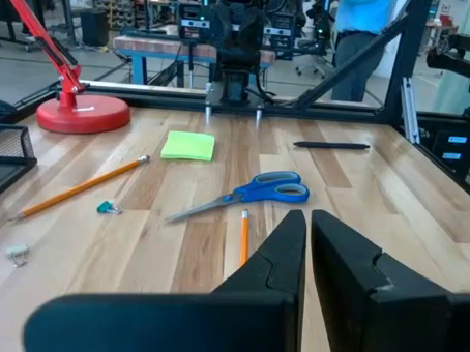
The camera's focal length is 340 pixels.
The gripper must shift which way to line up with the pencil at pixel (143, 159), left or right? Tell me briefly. Should be left.
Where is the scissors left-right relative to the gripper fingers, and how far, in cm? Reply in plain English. 2.2 cm to the left to line up with the scissors.
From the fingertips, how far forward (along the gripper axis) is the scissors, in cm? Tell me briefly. 31.5 cm along the approach axis.
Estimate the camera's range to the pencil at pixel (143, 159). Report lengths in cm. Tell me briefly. Somewhere near 48.8 cm.
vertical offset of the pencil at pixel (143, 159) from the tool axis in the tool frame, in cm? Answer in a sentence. In the gripper's frame, the vertical correction needed to align with the pencil at pixel (143, 159) is 9.9 cm down.
